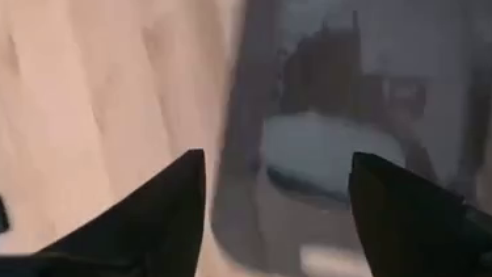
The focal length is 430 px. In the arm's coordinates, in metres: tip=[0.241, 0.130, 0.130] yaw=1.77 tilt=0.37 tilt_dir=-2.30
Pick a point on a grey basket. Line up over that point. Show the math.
Grey basket: at (390, 76)
Spot straight below the gripper: (314, 108)
Error right in the image: about 0.041 m
Error up in the image: about 0.018 m
Image right, in the arm's axes = (cos(yaw), sin(yaw)) = (cos(1.77), sin(1.77)) = (-0.198, 0.980)
Image up, in the arm's axes = (-sin(yaw), cos(yaw)) = (-0.980, -0.198)
Move = error right * image right + error up * image up = 0.041 * (-0.198, 0.980) + 0.018 * (-0.980, -0.198) = (-0.026, 0.037) m
Goal = tip + move = (0.241, 0.130) + (-0.026, 0.037) = (0.215, 0.167) m
Length of the move = sqrt((-0.026)^2 + 0.037^2) = 0.045 m
Lined up to begin with (within 0.02 m)? 0.045 >= 0.02, so no
